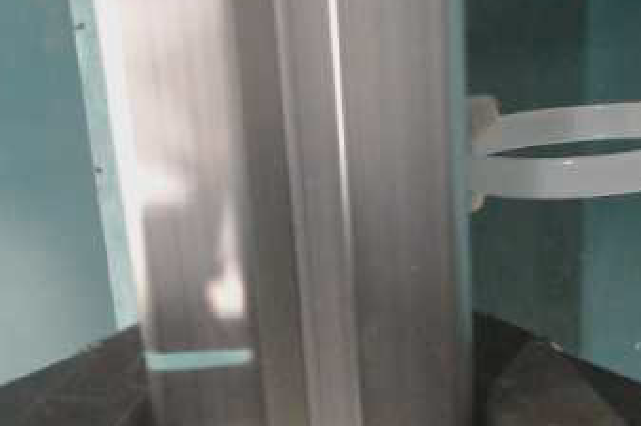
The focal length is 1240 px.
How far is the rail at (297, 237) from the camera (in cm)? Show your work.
Physical size ≈ 3.0 cm
Endpoints: (132, 242), (465, 233)
Size in pixels = sqrt((465 - 132)^2 + (242 - 233)^2) = 333 px
Depth = focal length * physical size / size in pixels = 1240 * 3.0 / 333 = 11.2 cm
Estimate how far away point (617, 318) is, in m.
0.18
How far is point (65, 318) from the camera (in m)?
0.18
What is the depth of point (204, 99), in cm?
10.9
